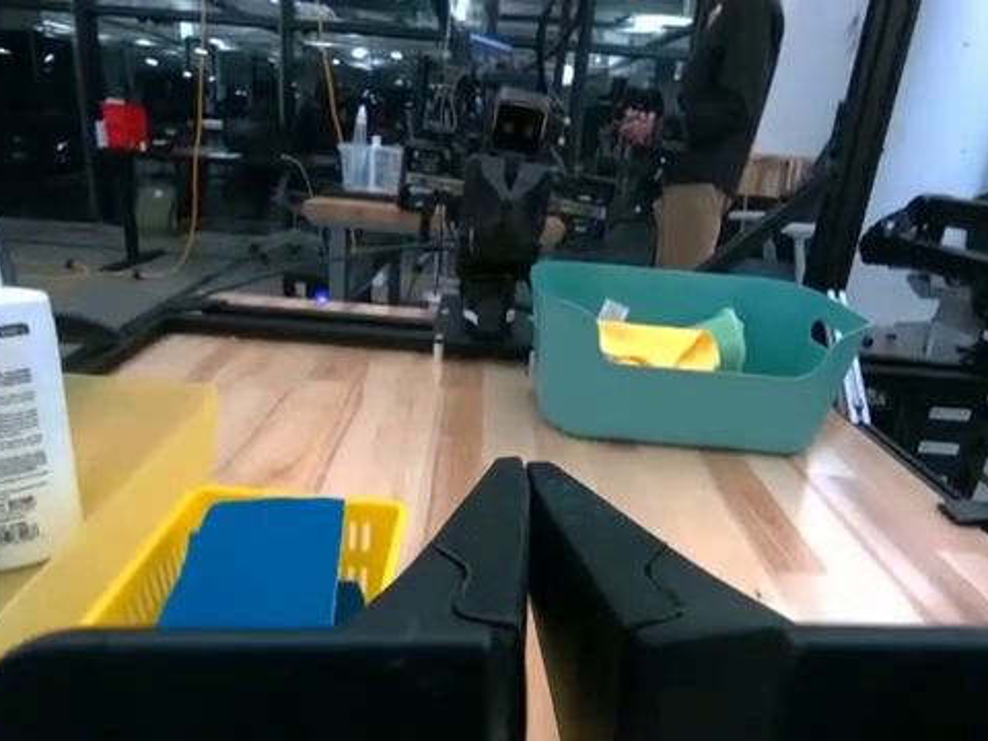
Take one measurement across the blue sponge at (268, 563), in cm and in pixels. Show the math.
Physical span ~ 6.3 cm
Edge pixels: (184, 563), (338, 563)
Apparent span = 338 - 184 = 154 px
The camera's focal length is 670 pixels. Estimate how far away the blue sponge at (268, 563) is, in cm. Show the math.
Depth = focal length * physical span / apparent span = 670 * 6.3 / 154 = 27.4 cm
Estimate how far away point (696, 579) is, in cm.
6.7
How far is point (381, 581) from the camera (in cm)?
33.5
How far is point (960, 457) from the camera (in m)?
0.773
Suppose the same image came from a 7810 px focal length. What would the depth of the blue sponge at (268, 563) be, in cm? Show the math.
Depth = focal length * physical span / apparent span = 7810 * 6.3 / 154 = 319.5 cm
